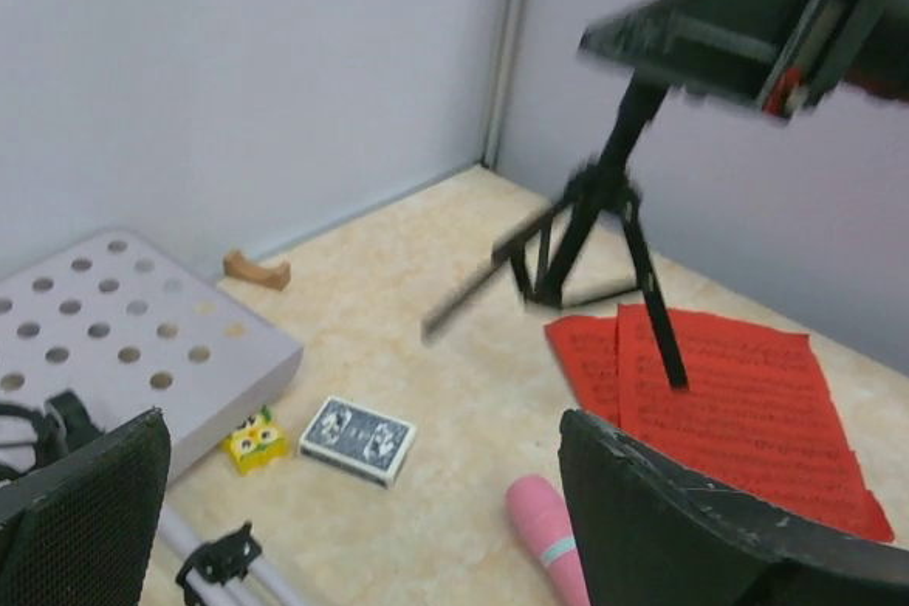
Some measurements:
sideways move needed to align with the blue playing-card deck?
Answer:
Left 0.8 centimetres.
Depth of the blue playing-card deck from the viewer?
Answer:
Approx. 59.1 centimetres.
